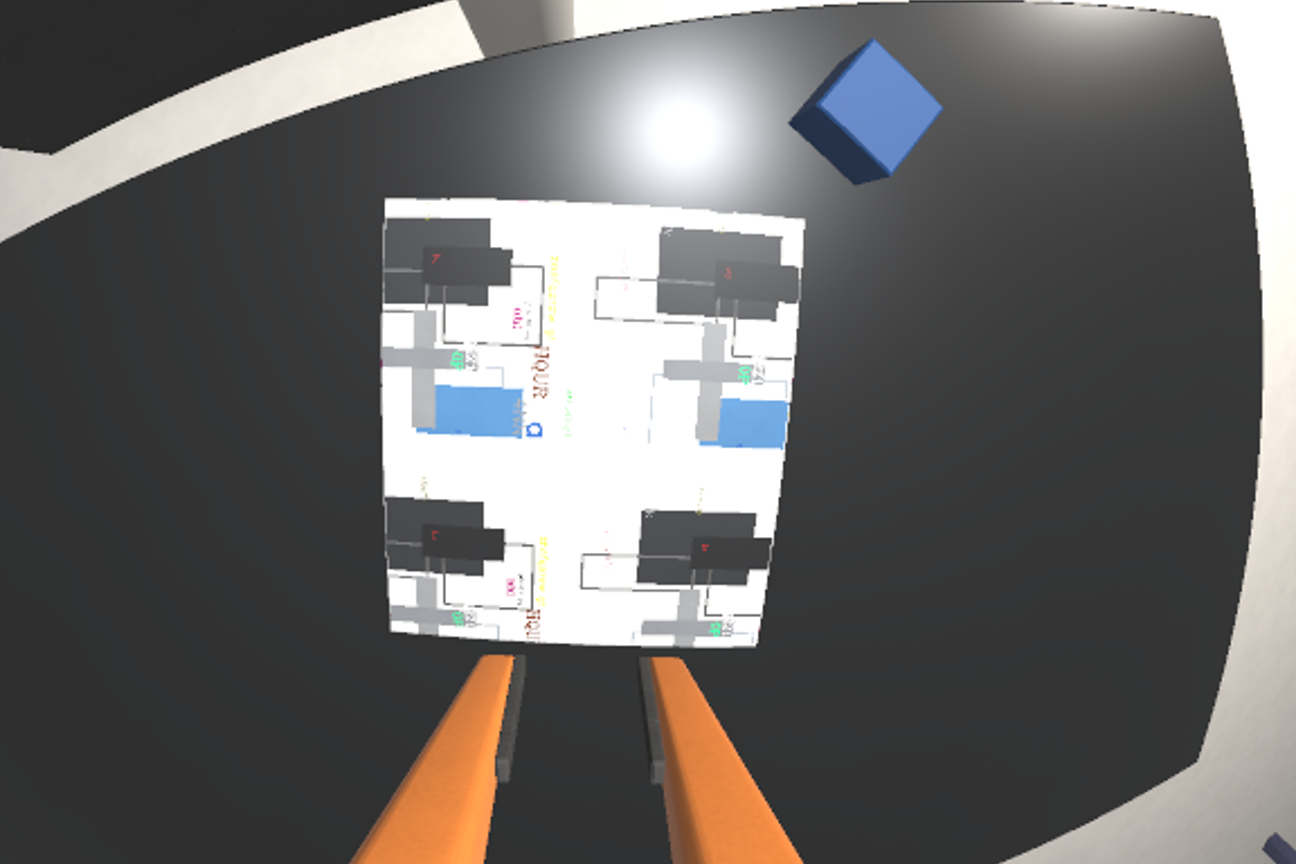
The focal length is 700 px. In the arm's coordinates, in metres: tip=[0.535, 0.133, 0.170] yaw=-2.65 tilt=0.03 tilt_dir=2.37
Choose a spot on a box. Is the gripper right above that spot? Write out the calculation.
Box: pixel (583, 419)
Where the gripper would land: (580, 445)
Gap right in the image ≈ 0.001 m
Gap up in the image ≈ 0.011 m
Image right, in the arm's axes = (cos(yaw), sin(yaw)) = (cos(-2.65), sin(-2.65)) = (-0.882, -0.472)
Image up, in the arm's axes = (-sin(yaw), cos(yaw)) = (0.472, -0.882)
Move = gap right × image right + gap up × image up = 0.001 × (-0.882, -0.472) + 0.011 × (0.472, -0.882) = (0.004, -0.010) m
New position = tip + move = (0.535, 0.133) + (0.004, -0.010) = (0.539, 0.123) m
Distance to move = √(0.004² + (-0.010)²) = 0.011 m
Lined up (within 0.02 m)? 0.011 < 0.02, so yes
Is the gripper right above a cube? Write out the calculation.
Cube: pixel (867, 115)
Where the gripper would land: (580, 445)
Gap right in the image ≈ 0.131 m
Gap up in the image ≈ 0.150 m
Image right, in the arm's axes = (cos(yaw), sin(yaw)) = (cos(-2.65), sin(-2.65)) = (-0.882, -0.472)
Image up, in the arm's axes = (-sin(yaw), cos(yaw)) = (0.472, -0.882)
Move = gap right × image right + gap up × image up = 0.131 × (-0.882, -0.472) + 0.150 × (0.472, -0.882) = (-0.045, -0.194) m
New position = tip + move = (0.535, 0.133) + (-0.045, -0.194) = (0.490, -0.061) m
Distance to move = √((-0.045)² + (-0.194)²) = 0.199 m
Lined up (within 0.02 m)? 0.199 ≥ 0.02, so no
